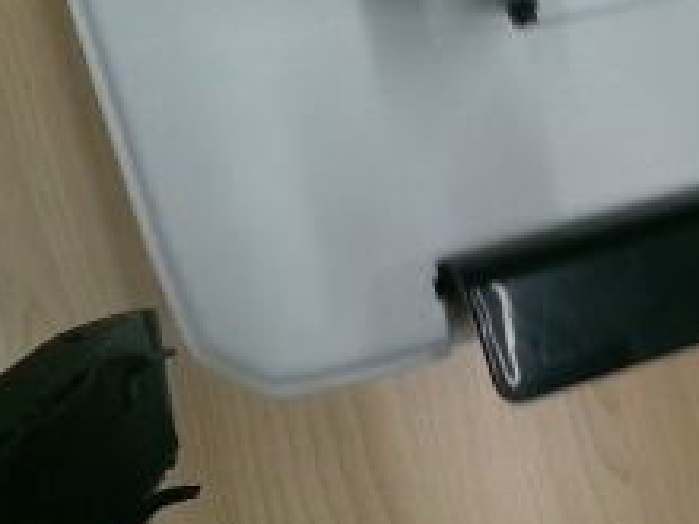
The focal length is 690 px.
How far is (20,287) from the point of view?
0.928 ft

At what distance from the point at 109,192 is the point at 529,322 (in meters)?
0.200

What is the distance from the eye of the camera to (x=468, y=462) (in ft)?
0.962

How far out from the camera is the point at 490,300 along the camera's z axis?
0.134m

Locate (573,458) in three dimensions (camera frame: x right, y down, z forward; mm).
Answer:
(100, 88, 296)

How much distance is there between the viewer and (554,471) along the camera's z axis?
11.62 inches

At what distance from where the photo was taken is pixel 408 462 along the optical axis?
0.292 meters

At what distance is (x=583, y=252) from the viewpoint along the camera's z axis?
13.5 centimetres

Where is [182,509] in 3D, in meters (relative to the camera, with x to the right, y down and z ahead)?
(-0.066, 0.100, 0.287)

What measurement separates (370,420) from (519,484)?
0.073 m

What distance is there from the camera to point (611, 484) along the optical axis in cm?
29.7

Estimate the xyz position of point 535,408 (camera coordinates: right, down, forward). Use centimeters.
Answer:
(8.2, 6.4, 29.5)

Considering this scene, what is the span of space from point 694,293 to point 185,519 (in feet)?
0.745

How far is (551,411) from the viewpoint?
11.61 inches

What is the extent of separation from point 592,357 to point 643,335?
0.039ft

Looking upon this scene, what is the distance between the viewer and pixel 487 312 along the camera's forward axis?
0.134 m

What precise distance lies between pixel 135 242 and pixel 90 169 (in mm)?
32
